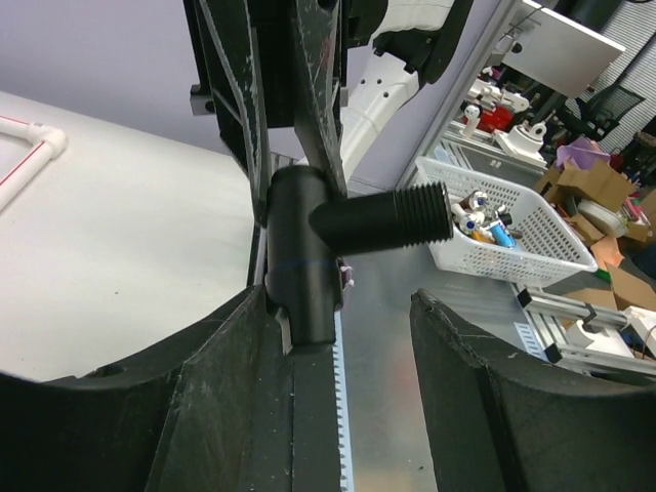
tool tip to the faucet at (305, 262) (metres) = 0.030
